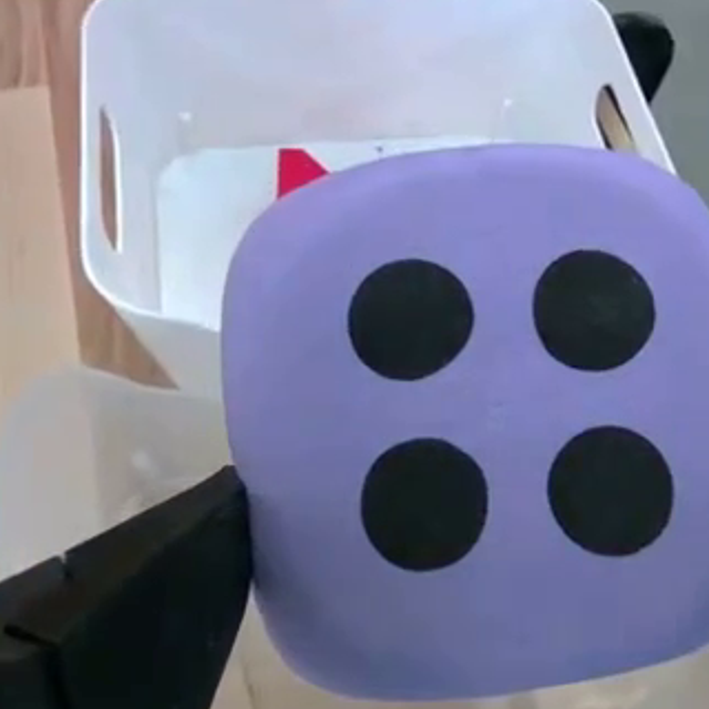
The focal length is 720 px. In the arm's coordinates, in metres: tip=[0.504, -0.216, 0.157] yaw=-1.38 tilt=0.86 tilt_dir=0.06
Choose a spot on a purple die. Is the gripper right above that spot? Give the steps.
Purple die: pixel (495, 419)
Spot straight below the gripper: (512, 499)
Gap right in the image: about -0.005 m
Gap up in the image: about 0.006 m
Image right, in the arm's axes = (cos(yaw), sin(yaw)) = (cos(-1.38), sin(-1.38)) = (0.190, -0.982)
Image up, in the arm's axes = (-sin(yaw), cos(yaw)) = (0.982, 0.190)
Move = gap right * image right + gap up * image up = -0.005 * (0.190, -0.982) + 0.006 * (0.982, 0.190) = (0.005, 0.006) m
Target = tip + move = (0.504, -0.216) + (0.005, 0.006) = (0.509, -0.210) m
Distance to move = sqrt(0.005^2 + 0.006^2) = 0.008 m
Lined up (within 0.02 m)? 0.008 < 0.02, so yes
